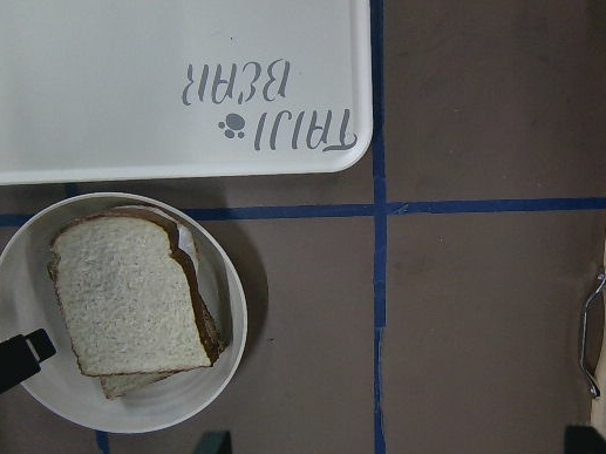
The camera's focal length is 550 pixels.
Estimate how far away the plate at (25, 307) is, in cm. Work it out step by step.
True span: about 19.8 cm
Opposite edges: (59, 203), (181, 420)
Span in pixels = sqrt((181 - 59)^2 + (420 - 203)^2) = 249 px
Depth = focal length * true span / span in pixels = 550 * 19.8 / 249 = 43.7 cm
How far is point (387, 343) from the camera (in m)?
0.470
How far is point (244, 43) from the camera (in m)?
0.414
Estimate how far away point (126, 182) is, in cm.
43.7
